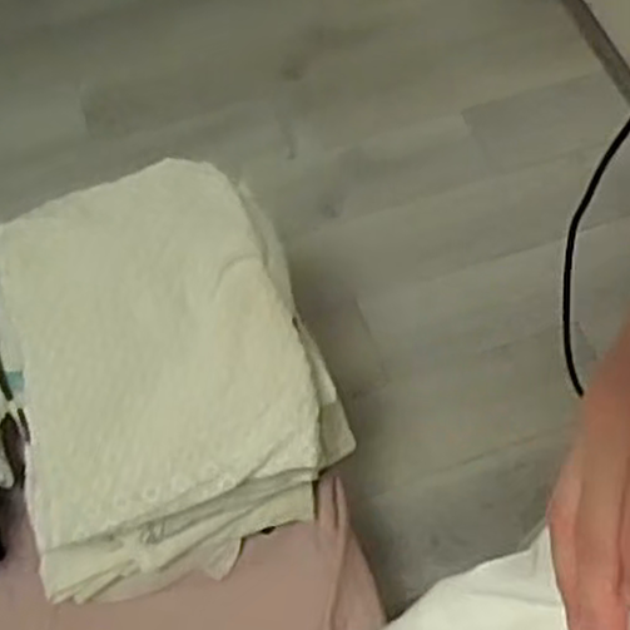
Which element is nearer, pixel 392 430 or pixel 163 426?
pixel 163 426

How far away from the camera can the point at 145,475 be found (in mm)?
783

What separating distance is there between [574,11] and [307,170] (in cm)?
59.9

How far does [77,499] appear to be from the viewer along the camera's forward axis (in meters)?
0.774

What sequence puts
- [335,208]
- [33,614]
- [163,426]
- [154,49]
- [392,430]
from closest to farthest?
[163,426], [33,614], [392,430], [335,208], [154,49]

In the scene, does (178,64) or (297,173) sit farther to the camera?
(178,64)

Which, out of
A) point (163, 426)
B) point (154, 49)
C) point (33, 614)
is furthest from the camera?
point (154, 49)

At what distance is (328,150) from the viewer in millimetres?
1521

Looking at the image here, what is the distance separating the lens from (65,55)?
1.691m

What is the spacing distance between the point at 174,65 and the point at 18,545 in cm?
104.0

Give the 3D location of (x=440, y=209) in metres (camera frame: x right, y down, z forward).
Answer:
(0.203, -0.171, 1.536)

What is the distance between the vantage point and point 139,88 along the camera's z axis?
174.0 centimetres

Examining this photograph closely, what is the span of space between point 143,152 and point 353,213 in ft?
1.305

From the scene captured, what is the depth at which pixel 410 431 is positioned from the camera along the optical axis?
52.94 inches

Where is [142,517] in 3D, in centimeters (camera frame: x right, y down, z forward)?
(-13.9, 16.3, 78.4)

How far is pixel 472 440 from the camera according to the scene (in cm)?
135.1

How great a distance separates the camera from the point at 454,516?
1.320 meters

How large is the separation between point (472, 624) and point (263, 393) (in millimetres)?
460

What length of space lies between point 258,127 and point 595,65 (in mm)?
601

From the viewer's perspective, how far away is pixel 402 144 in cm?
154.5

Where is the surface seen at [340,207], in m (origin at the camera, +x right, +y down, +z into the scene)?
(0.040, -0.170, 1.498)

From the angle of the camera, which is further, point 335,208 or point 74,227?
point 335,208

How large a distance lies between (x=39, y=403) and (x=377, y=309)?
73.4 centimetres
